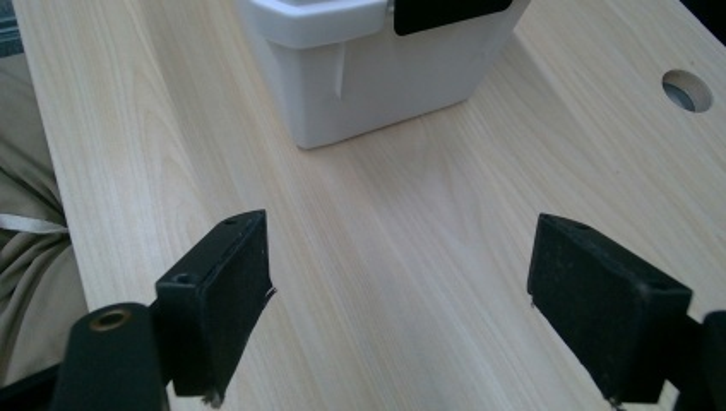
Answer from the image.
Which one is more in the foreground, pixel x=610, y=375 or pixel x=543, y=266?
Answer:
pixel x=610, y=375
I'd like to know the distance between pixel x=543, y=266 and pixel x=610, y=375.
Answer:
2.8 centimetres
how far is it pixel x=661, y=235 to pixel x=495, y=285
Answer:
14.9 centimetres
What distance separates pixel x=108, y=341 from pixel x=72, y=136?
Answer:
27.7 centimetres
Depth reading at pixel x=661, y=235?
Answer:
29.0 centimetres
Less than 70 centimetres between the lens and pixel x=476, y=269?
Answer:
yes
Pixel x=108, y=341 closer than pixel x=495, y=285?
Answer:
yes
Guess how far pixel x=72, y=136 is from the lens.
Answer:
26.4 centimetres
